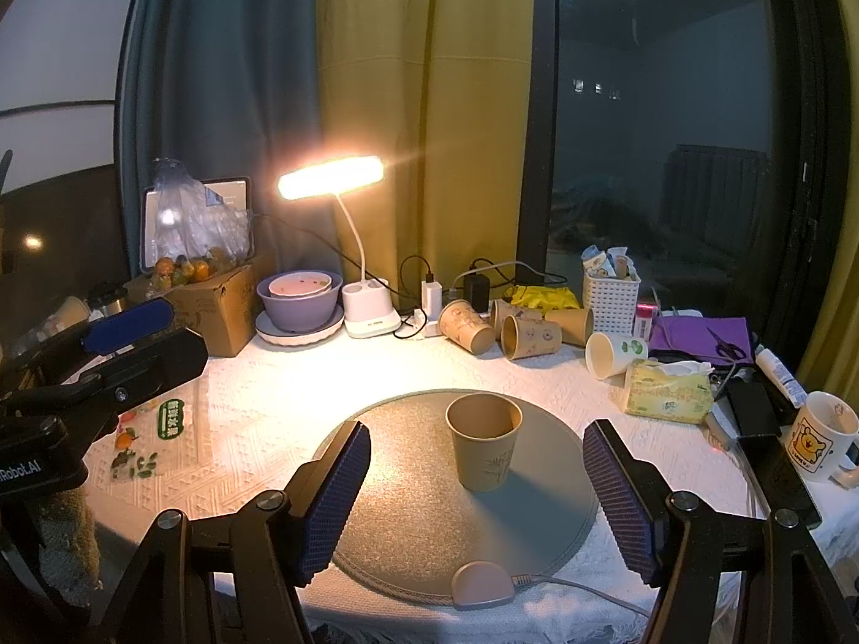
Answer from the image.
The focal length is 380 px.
Q: Determine whether the paper cup located at x=483, y=422 is narrower than 4 in.
A: yes
Q: Quick one: depth of the small green sticker located at x=170, y=414, in inches?
A: 15 in
Q: I'd like the distance from the camera to the paper cup located at x=483, y=422. Give it in inches.
A: 15 in
